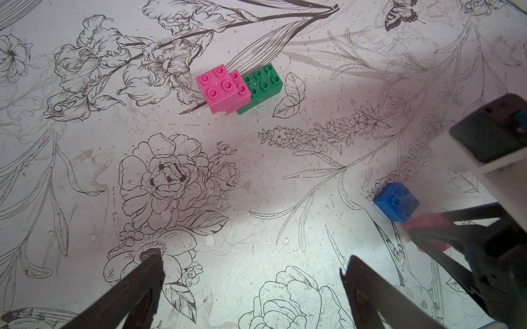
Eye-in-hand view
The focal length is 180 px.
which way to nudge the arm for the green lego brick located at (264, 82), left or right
Easy: right.

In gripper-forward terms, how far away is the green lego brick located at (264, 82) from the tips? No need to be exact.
The green lego brick located at (264, 82): 17 cm.

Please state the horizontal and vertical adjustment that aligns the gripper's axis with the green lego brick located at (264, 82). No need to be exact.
Move 1 cm to the right and 7 cm up.

